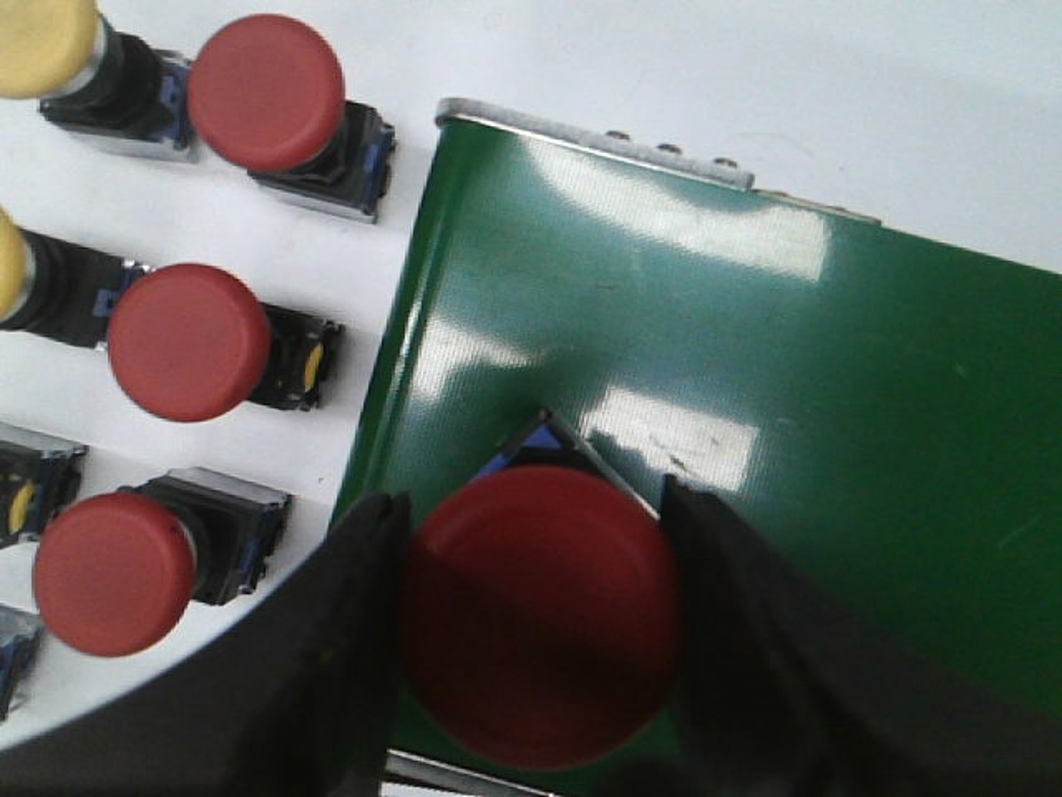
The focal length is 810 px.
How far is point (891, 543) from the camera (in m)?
0.20
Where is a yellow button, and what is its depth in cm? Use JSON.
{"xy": [45, 34], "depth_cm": 19.9}
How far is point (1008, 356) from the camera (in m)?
0.20
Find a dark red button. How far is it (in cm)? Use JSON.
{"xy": [540, 593], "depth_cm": 10.3}
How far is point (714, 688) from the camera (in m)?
0.10
